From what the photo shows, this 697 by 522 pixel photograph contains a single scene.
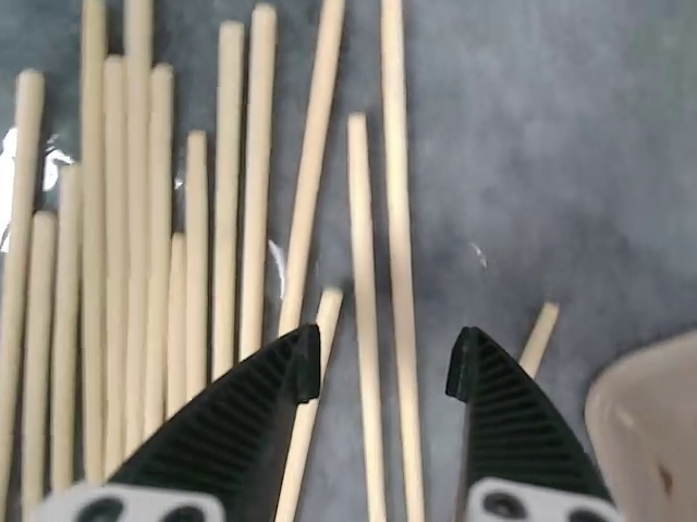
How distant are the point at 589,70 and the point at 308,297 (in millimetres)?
100

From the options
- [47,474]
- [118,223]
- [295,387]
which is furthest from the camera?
[47,474]

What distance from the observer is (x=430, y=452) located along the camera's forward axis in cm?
16.2

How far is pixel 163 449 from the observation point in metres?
0.086

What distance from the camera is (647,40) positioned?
0.132 metres

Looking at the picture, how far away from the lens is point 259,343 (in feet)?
0.480

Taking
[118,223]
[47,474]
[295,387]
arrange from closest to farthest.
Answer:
1. [295,387]
2. [118,223]
3. [47,474]

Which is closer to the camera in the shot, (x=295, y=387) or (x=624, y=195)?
(x=295, y=387)

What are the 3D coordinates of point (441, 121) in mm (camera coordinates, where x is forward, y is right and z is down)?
(135, 23, -39)

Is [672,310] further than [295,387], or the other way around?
[672,310]

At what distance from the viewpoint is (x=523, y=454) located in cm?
8.6

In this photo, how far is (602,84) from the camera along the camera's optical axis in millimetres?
134

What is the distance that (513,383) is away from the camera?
0.340ft

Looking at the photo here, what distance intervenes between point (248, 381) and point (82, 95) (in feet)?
0.293

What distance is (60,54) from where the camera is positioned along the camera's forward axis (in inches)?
5.05

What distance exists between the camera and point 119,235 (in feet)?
0.440

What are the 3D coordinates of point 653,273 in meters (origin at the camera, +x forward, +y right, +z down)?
(0.148, 0.089, 0.004)

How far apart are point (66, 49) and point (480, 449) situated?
13.8 cm

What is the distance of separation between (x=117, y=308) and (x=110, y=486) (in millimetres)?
74

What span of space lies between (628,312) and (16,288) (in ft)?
0.587

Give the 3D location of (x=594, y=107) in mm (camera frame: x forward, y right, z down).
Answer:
(136, 65, -43)

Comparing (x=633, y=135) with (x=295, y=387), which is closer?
(x=295, y=387)

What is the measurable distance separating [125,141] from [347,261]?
68mm
